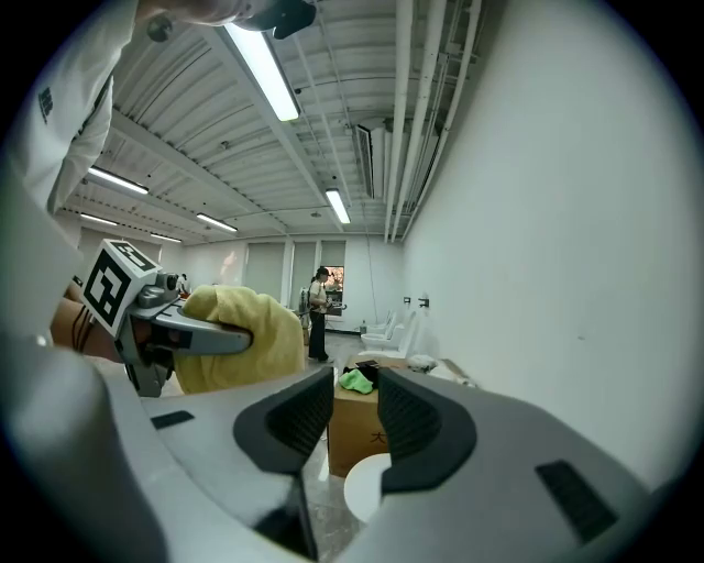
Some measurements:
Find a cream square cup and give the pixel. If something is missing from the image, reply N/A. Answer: N/A
